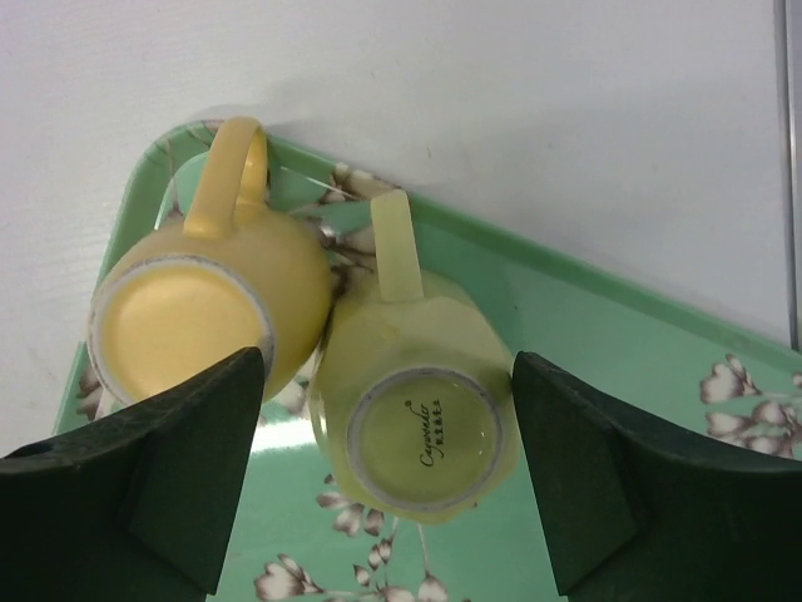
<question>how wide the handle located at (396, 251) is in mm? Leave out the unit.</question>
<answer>14</answer>
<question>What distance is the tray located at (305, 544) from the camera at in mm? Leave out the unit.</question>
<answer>276</answer>
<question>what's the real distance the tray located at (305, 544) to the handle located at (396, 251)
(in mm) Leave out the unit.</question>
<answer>190</answer>
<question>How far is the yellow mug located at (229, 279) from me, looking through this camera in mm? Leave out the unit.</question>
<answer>152</answer>
